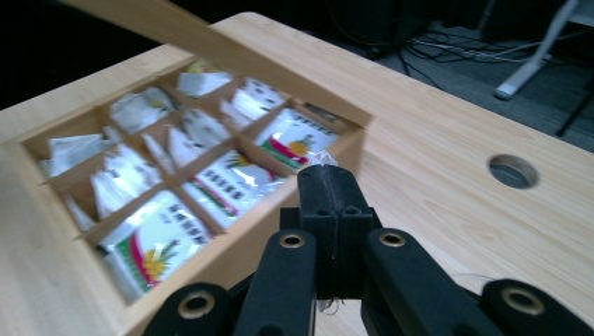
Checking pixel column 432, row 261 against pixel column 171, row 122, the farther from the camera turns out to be pixel column 171, row 122.
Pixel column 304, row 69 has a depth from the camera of 46.7 centimetres.
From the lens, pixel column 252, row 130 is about 27.6 centimetres away.
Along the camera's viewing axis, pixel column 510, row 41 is 181.8 centimetres out.
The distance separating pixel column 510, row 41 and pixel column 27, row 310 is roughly 235.6 centimetres.
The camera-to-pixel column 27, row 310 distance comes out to 24.5 centimetres.
